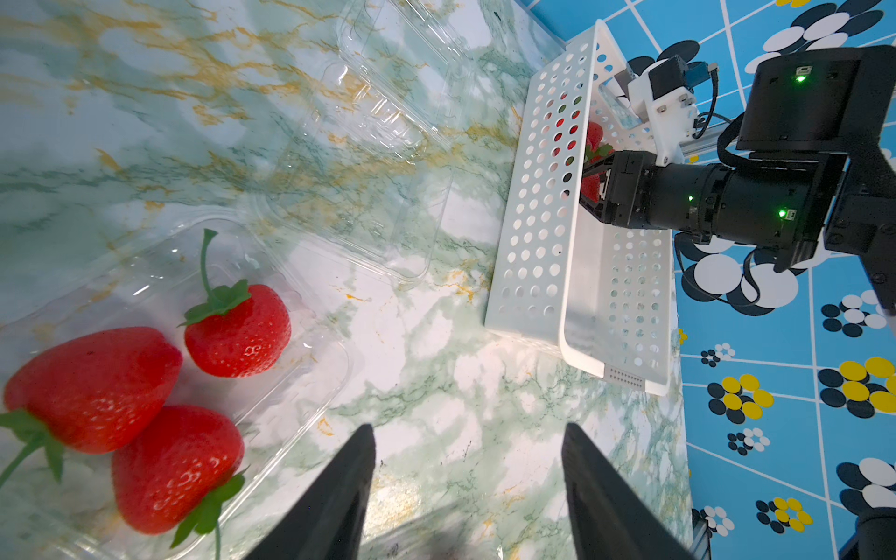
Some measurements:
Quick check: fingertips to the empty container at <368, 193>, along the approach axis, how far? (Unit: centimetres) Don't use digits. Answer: Fifteen centimetres
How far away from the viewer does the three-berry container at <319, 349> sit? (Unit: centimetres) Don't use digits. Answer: Nineteen centimetres
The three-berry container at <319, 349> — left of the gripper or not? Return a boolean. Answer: True
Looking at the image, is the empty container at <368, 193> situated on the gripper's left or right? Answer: Left
